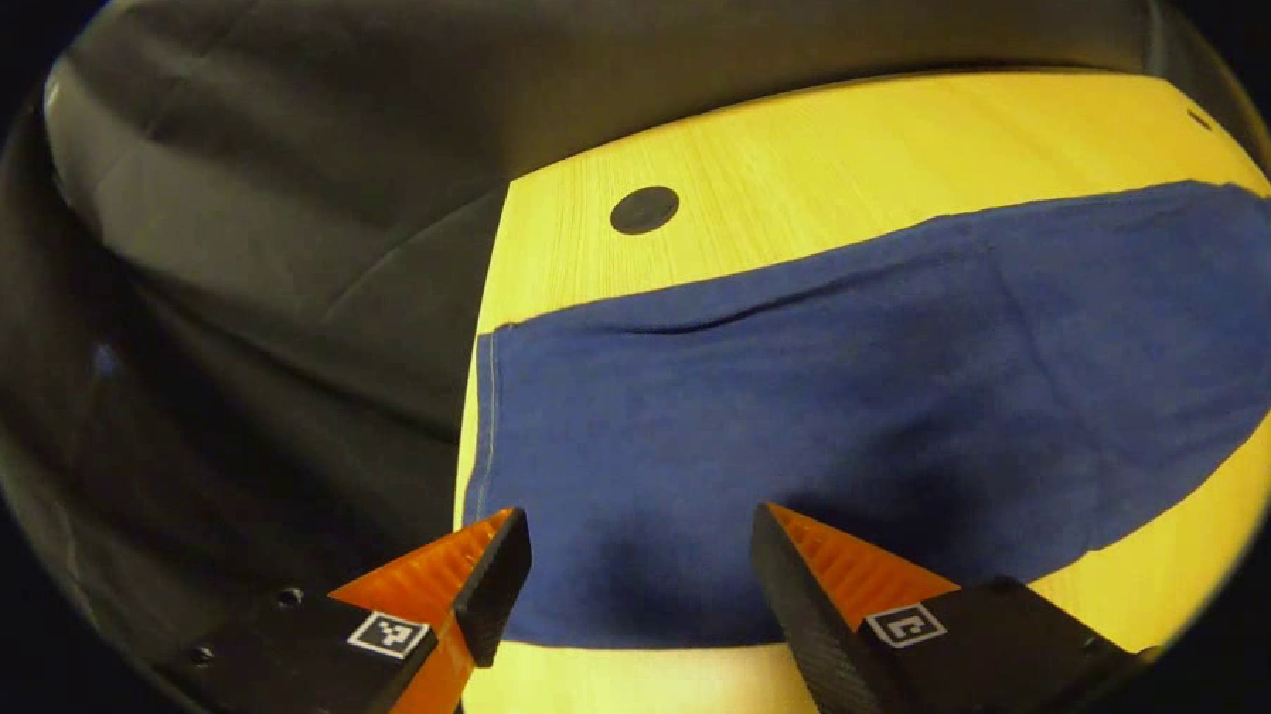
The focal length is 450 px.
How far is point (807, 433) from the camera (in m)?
0.173
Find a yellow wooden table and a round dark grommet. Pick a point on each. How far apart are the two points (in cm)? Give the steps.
Yellow wooden table: pixel (859, 160), depth ~ 27.1 cm
Round dark grommet: pixel (644, 209), depth ~ 30.7 cm
Difference in the image plane ~ 15.9 cm
Depth difference = 30.7 - 27.1 = 3.6 cm
Distance = sqrt(difference in the image plane**2 + depth difference**2) = sqrt(15.9**2 + 3.6**2) = 16.3 cm
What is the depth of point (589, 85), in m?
0.313
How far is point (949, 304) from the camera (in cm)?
17.8
